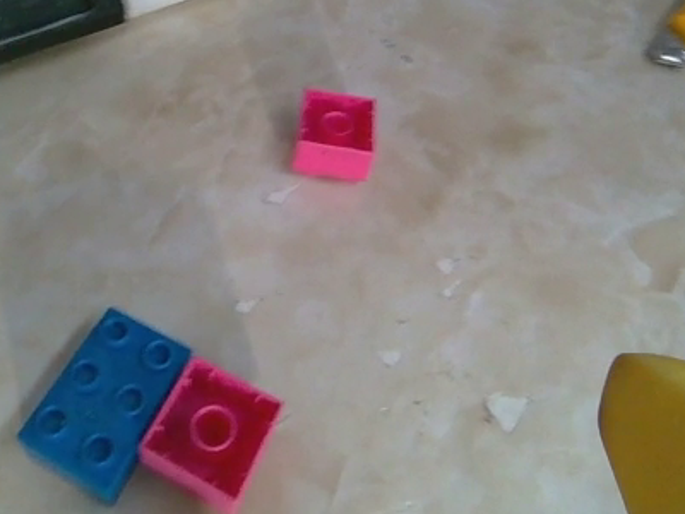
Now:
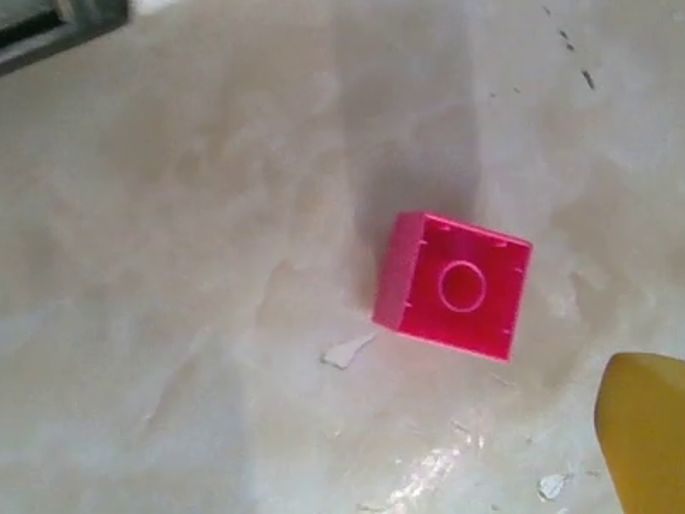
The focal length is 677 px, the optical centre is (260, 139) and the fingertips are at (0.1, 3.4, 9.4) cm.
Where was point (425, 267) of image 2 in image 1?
[313, 116]
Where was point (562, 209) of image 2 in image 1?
[408, 118]
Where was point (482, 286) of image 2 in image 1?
[350, 123]
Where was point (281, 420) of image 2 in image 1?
[243, 235]
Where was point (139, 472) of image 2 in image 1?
[148, 267]
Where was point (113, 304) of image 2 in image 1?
[124, 177]
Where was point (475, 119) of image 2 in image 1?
[340, 78]
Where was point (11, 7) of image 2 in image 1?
[64, 0]
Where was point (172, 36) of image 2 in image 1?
[150, 54]
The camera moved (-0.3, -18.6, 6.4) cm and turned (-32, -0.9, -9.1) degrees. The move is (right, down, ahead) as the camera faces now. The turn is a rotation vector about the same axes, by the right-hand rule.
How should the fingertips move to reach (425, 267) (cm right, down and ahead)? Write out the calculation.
Match in image 1: (313, 116)
Lens distortion: small
With the camera's turn undone = (313, 116) rotated by (32, 0.9, 9.1) degrees = (374, -302)
Parallax in y = -302 - 267 = -569 px
Pixels from centre = -302 - 139 = -441 px
Depth = (focal length · move down - pixels from centre · move ahead) / parallax = (677 · (-18.6) - (-441) · 6.4) / (-569) = (-12592.2 - (-2822.4)) / (-569) = -9769.8 / (-569) = 17.2 cm
Right of the camera = (x - centre x) · depth / focal length = (425 - 260) · 17.2 / 677 = 4.2 cm
Down from the camera = (y - centre y) · depth / focal length = (267 - 139) · 17.2 / 677 = 3.3 cm
Offset = (right, down, depth) - fingertips = (4.2, 3.3, 17.2) - (0.1, 3.4, 9.4) = (4.1, -0.1, 7.8) cm
If I closed now, would that point be between the fingertips? no
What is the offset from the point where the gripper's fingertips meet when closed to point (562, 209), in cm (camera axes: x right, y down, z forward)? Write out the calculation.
Match in image 1: (408, 118)
Lens distortion: small
With the camera's turn undone = (408, 118) rotated by (32, 0.9, 9.1) degrees = (485, -280)
Parallax in y = -280 - 209 = -489 px
Pixels from centre = -280 - 139 = -419 px
Depth = (focal length · move down - pixels from centre · move ahead) / parallax = (677 · (-18.6) - (-419) · 6.4) / (-489) = (-12592.2 - (-2681.6)) / (-489) = -9910.6 / (-489) = 20.3 cm
Right of the camera = (x - centre x) · depth / focal length = (562 - 260) · 20.3 / 677 = 9.1 cm
Down from the camera = (y - centre y) · depth / focal length = (209 - 139) · 20.3 / 677 = 2.1 cm
Offset = (right, down, depth) - fingertips = (9.1, 2.1, 20.3) - (0.1, 3.4, 9.4) = (9.0, -1.3, 10.9) cm
If I closed now, would that point be between the fingertips? no
